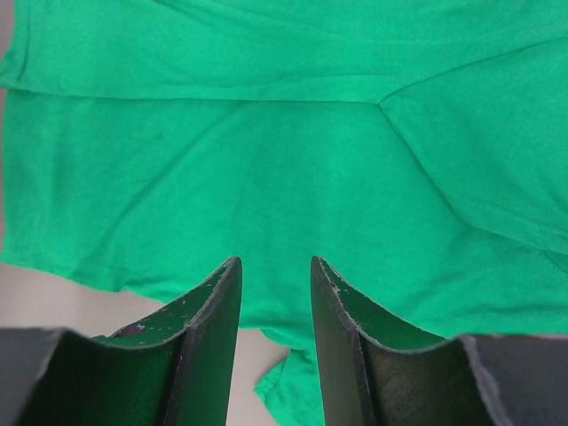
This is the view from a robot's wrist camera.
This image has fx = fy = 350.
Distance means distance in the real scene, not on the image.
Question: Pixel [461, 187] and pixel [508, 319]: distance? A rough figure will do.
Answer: 11cm

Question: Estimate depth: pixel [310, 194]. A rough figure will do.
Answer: 31cm

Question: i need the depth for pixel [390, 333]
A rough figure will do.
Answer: 7cm

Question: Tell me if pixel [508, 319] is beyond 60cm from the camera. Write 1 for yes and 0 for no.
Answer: 0

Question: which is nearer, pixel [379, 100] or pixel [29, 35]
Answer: pixel [379, 100]

